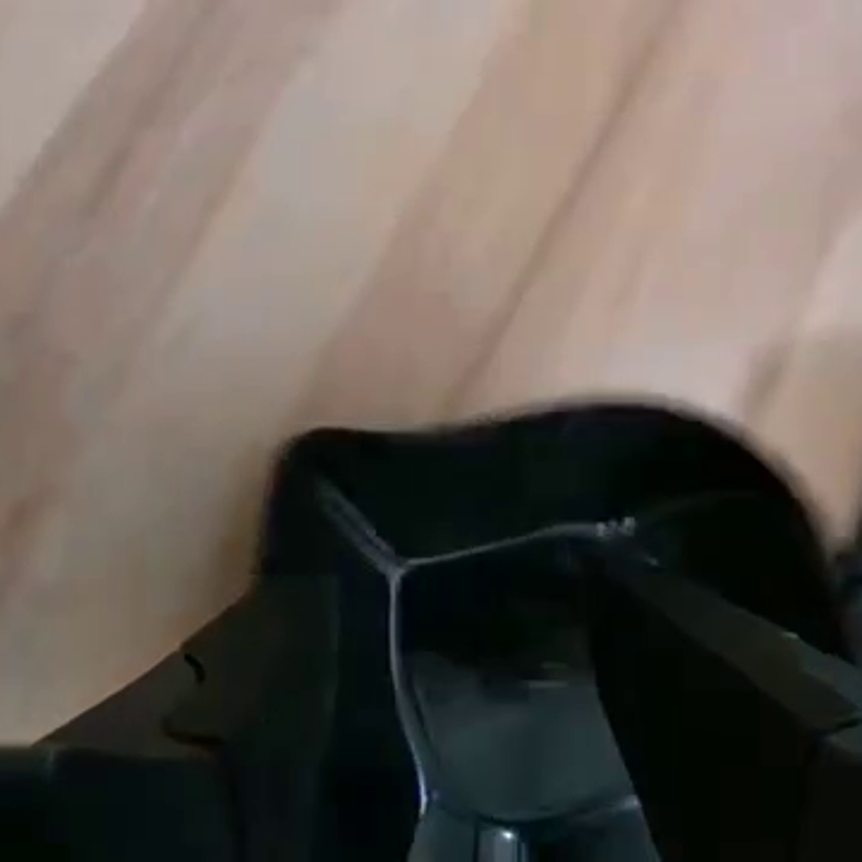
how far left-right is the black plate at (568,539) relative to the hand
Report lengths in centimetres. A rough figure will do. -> right 2cm
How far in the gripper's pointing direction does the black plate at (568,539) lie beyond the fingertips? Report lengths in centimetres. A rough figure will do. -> 2cm
